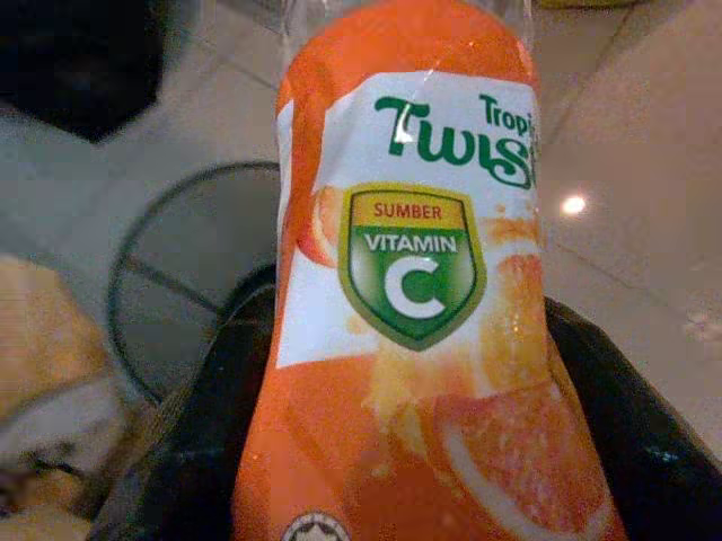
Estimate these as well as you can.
Query: What is the distance between the camera and the surface at x=562, y=405? Report lengths in centimetres.
Result: 6
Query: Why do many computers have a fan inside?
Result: The fan moves air over hot parts to keep them from overheating.
Query: How far is the orange-and-white juice label at x=411, y=293 from me, looking through this camera? Report lengths in centimetres.
Result: 7
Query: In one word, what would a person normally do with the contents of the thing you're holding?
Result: Drink
Query: Which is further into the scene, the surface at x=346, y=104 or the surface at x=217, y=55?
Result: surface at x=217, y=55
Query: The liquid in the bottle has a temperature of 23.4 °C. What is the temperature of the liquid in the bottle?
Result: 23.4 °C
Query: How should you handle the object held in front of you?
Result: Grip it firmly but gently around the middle and keep it upright so it isn't crushed or dropped.
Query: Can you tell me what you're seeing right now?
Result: I see a bottle with a bright, fruit-themed label held up close between dark gripper fingers, with a tiled floor and blurry objects behind it.
